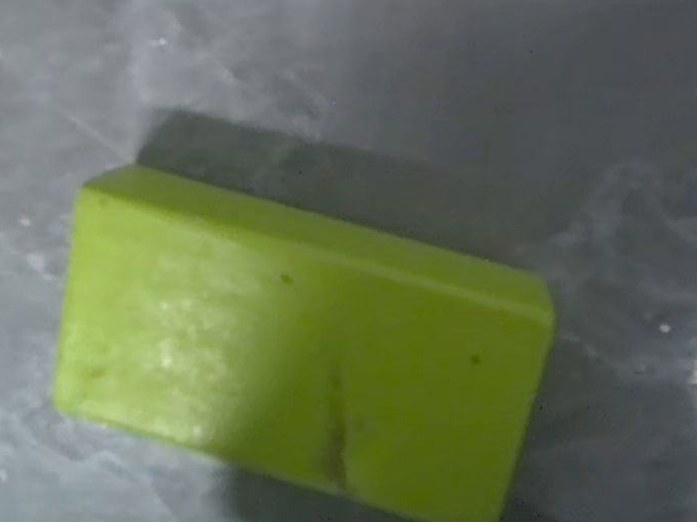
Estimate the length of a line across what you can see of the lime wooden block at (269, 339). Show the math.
True span ≈ 5.9 cm
Edge pixels: (67, 283), (529, 413)
Span in the image = √((529 − 67)² + (413 − 283)²) = 480 px
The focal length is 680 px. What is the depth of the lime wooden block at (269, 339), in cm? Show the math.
Distance = focal length × true span / span in the image = 680 × 5.9 / 480 = 8.4 cm
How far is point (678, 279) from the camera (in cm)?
9.1
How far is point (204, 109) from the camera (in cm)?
9.5
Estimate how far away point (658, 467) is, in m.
0.097
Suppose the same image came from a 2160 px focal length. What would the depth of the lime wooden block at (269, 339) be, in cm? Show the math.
Distance = focal length × true span / span in the image = 2160 × 5.9 / 480 = 26.6 cm
